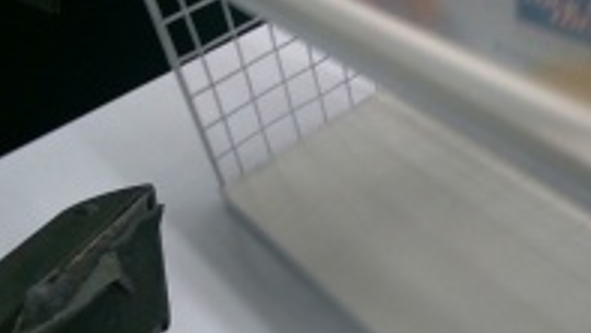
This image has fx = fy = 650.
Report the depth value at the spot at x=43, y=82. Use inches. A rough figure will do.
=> 40 in.
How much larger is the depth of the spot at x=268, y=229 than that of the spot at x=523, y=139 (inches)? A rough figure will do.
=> 10 in.
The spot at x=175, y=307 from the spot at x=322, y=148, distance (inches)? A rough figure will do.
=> 6 in.
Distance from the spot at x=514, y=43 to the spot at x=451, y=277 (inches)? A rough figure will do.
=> 9 in.
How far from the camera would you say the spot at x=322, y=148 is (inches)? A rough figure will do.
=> 18 in.
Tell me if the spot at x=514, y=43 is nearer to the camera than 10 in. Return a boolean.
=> True
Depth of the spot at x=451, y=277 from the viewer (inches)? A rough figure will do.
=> 14 in.
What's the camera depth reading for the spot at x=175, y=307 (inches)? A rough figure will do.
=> 16 in.
